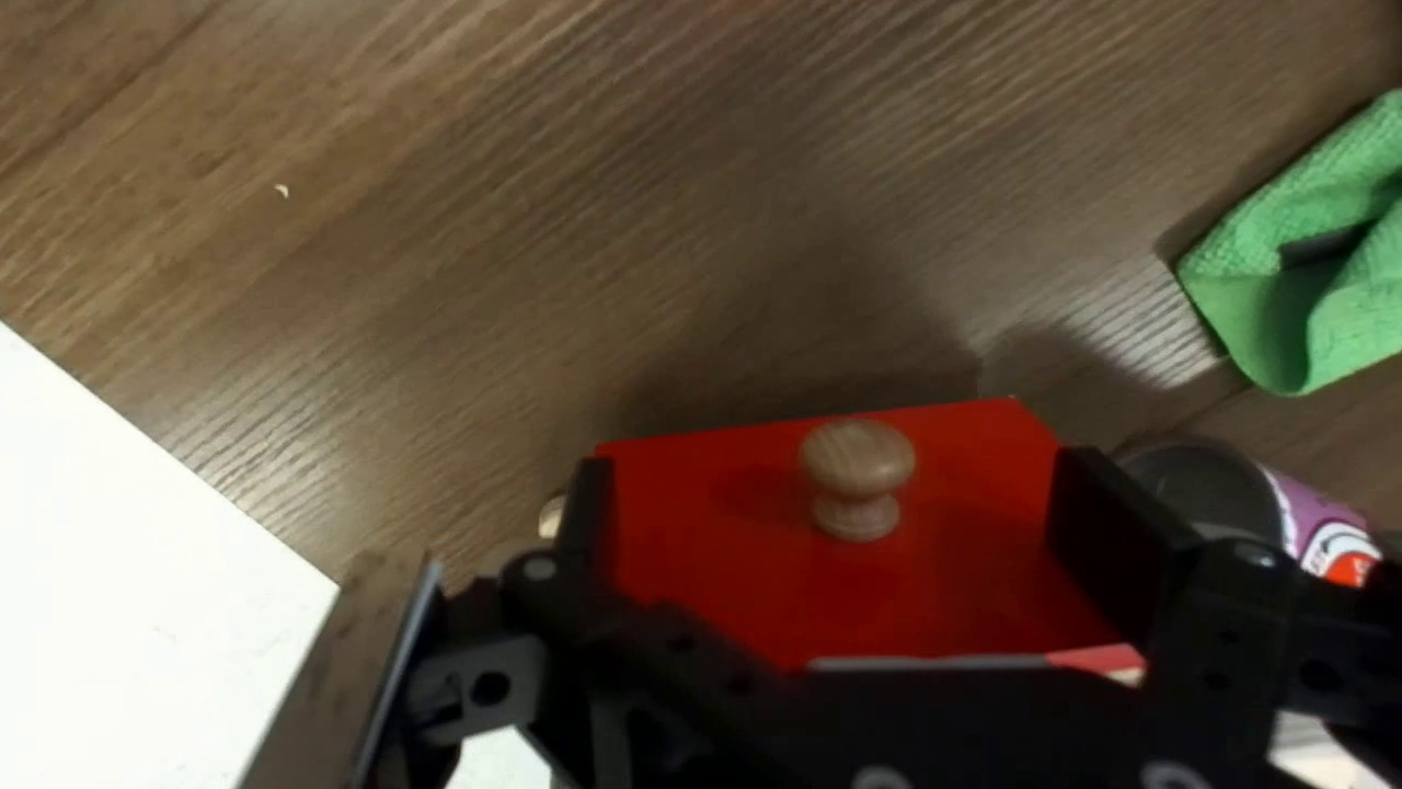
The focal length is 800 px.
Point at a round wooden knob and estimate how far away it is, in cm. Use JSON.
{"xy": [854, 453], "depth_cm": 16.2}
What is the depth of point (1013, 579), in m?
0.153
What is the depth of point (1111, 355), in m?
0.223
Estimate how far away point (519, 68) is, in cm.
18.0
